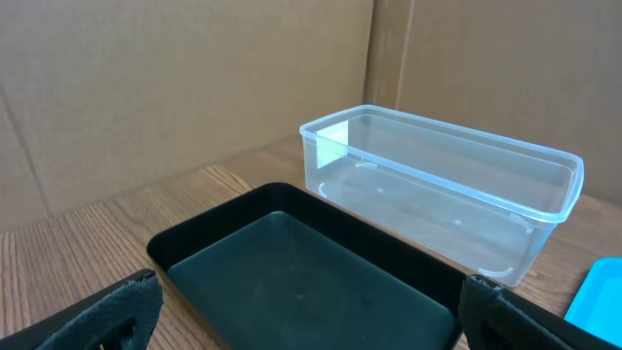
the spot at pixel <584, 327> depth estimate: 281 millimeters
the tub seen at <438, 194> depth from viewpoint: 329 millimeters
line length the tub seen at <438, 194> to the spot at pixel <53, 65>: 454 millimeters
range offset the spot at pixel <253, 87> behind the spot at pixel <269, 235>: 170 millimeters
